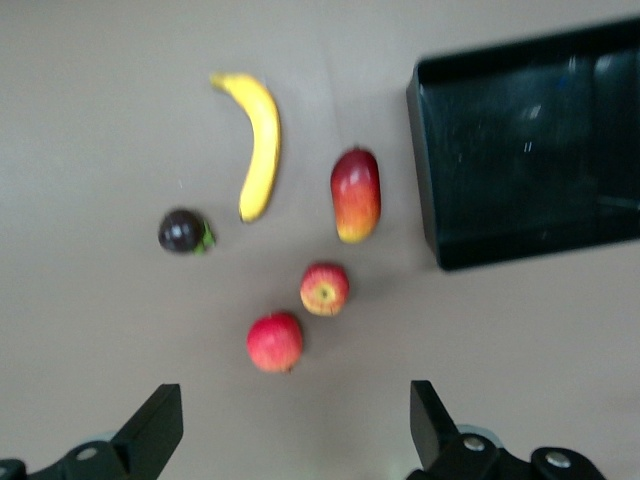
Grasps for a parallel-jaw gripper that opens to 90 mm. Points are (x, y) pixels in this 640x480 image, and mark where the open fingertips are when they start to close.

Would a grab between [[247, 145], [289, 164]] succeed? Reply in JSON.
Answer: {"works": true}

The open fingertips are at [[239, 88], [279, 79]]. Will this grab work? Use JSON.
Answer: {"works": false, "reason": "finger_hits_object"}

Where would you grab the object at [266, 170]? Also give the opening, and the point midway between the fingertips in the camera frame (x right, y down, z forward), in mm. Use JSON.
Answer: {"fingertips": [[248, 146], [290, 138]], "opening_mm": 57, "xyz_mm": [-71, -135, 513]}

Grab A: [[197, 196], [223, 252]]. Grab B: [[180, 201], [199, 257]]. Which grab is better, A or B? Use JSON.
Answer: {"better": "B", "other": "misses"}

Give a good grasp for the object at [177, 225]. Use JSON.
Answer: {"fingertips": [[167, 204], [201, 258]]}

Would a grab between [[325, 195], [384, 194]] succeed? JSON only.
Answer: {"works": true}

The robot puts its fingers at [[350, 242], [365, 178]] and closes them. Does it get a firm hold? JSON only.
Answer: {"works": false, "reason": "finger_hits_object"}

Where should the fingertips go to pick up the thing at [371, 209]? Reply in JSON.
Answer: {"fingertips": [[324, 199], [387, 190]]}

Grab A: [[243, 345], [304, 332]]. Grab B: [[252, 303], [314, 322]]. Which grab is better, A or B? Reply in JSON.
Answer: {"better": "A", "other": "slips"}

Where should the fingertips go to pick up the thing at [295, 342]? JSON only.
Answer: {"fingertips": [[244, 332], [306, 349]]}

